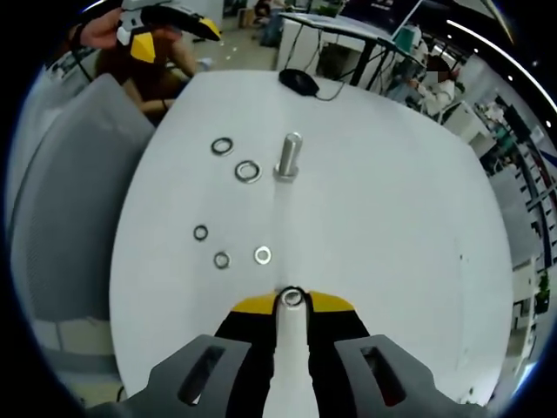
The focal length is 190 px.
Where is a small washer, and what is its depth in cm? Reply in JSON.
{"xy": [246, 165], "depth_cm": 24.3}
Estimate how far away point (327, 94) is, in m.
0.363
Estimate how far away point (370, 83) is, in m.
1.372
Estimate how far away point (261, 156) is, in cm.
25.3
